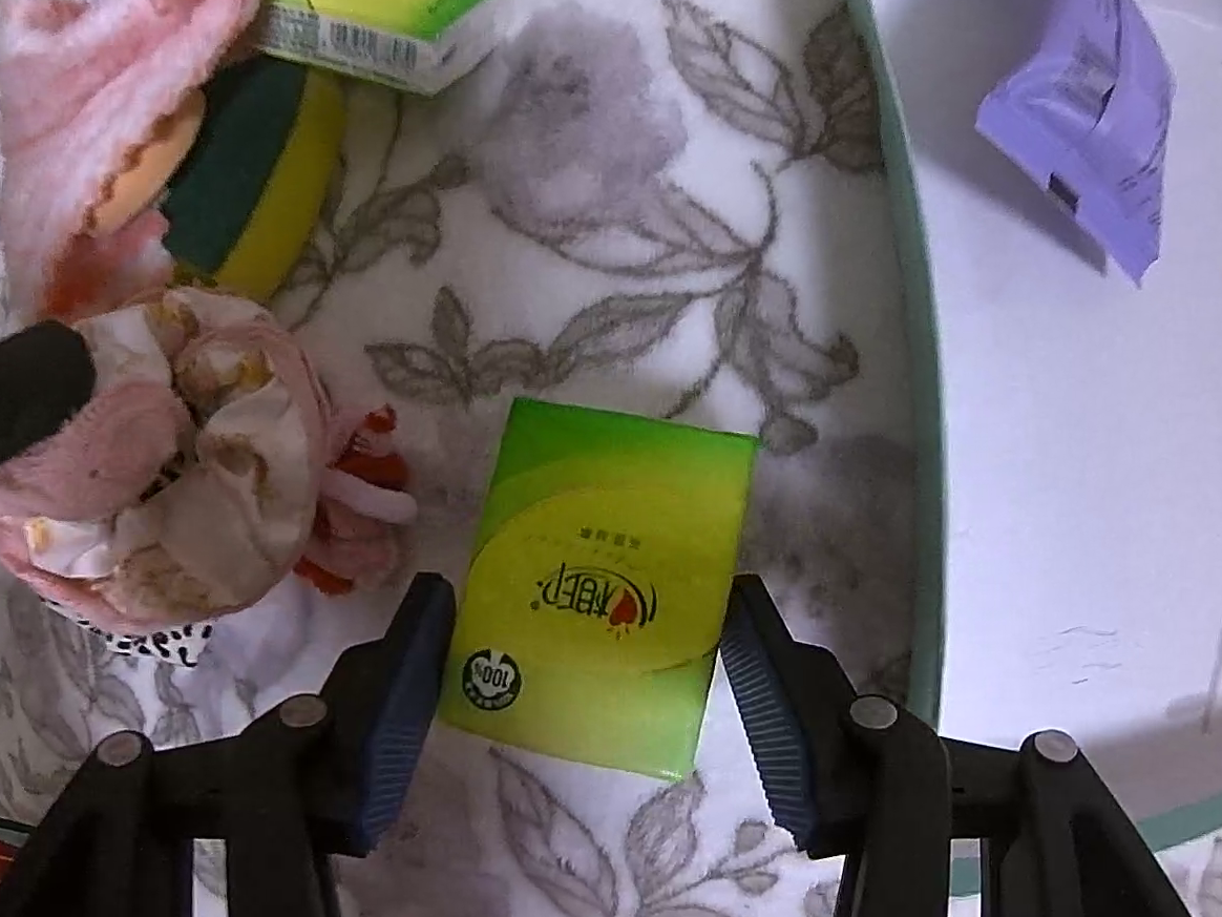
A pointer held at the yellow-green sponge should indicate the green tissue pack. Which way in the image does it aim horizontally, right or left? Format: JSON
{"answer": "right"}
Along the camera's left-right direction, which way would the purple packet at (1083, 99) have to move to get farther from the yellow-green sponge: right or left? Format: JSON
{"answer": "right"}
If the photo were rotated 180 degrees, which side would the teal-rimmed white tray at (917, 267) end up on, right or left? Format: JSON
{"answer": "left"}
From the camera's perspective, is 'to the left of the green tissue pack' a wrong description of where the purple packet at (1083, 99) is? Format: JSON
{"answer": "yes"}
